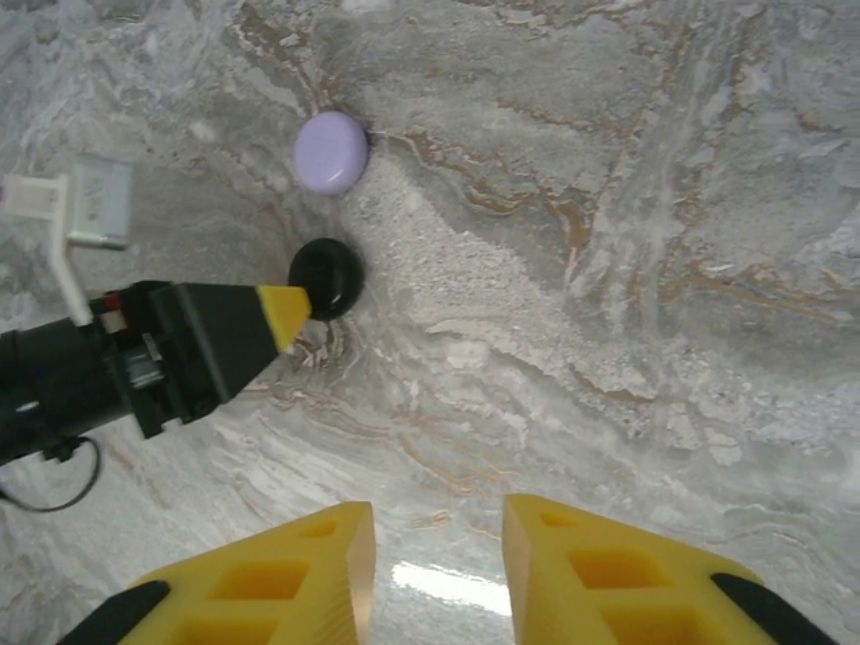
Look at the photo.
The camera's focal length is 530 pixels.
Input: Would a move to the left bring the gripper in line with the lilac puck @ (329, 155)? (Y/N)
Output: Y
Input: how much further forward from the fingertips to the lilac puck @ (329, 155)
Report lengths in millimeters.
Output: About 250 mm
